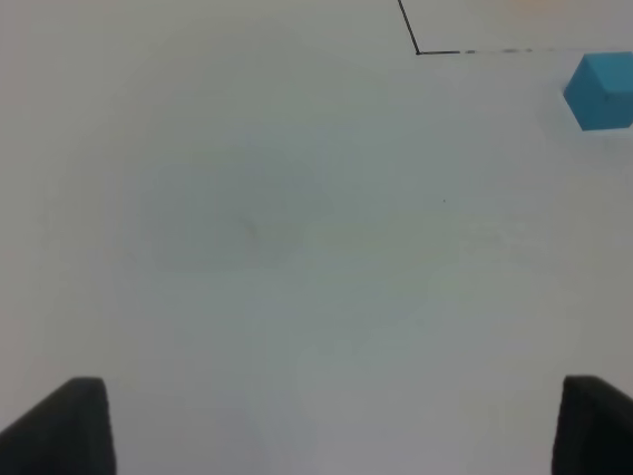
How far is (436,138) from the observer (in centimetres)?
47.5

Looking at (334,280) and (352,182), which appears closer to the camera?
(334,280)

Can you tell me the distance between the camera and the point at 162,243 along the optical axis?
0.403 metres

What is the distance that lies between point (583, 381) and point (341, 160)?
348 millimetres

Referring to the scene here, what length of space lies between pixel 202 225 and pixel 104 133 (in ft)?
0.321

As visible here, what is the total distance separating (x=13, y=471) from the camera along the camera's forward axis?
0.088m

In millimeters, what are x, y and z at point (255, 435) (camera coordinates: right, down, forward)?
(-31, 100, 345)

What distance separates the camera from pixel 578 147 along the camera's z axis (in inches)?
19.06

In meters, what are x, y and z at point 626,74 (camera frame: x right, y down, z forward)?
(0.216, -0.114, 0.473)

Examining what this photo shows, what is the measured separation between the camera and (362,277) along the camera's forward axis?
0.405 m

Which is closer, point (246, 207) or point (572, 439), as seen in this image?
point (572, 439)

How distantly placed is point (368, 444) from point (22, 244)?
22.5 centimetres

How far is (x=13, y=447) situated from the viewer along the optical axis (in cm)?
9.3

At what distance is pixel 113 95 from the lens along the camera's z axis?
46.5cm

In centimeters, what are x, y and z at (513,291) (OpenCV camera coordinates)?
(11.9, 3.3, 41.0)

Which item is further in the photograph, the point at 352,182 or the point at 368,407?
the point at 352,182

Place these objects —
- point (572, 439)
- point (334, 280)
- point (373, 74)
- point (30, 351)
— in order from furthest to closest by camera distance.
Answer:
point (373, 74)
point (334, 280)
point (30, 351)
point (572, 439)

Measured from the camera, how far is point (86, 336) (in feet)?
1.200

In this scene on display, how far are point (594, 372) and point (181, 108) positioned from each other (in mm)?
310

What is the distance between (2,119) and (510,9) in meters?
0.402

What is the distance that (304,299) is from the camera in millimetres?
392

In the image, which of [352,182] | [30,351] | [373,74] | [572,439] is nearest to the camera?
[572,439]

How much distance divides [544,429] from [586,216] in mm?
156
